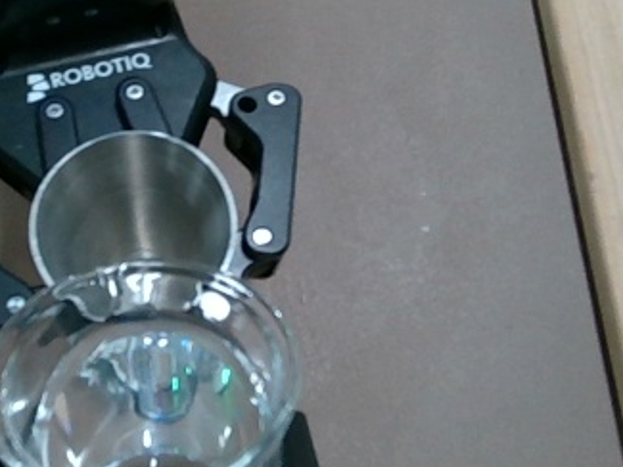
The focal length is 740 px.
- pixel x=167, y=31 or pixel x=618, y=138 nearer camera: pixel x=167, y=31
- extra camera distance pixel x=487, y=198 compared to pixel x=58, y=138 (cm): 13
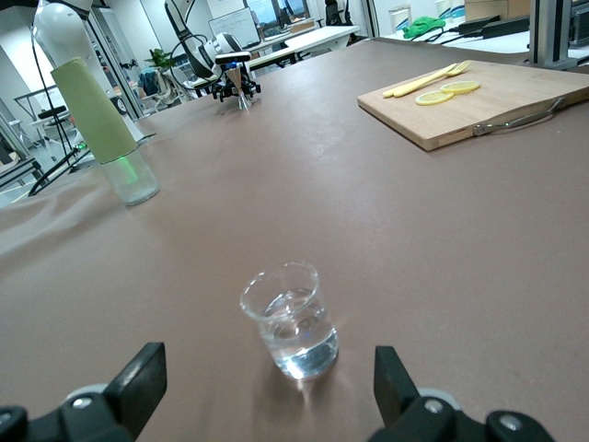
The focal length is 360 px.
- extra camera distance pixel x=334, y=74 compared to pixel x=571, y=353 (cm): 95
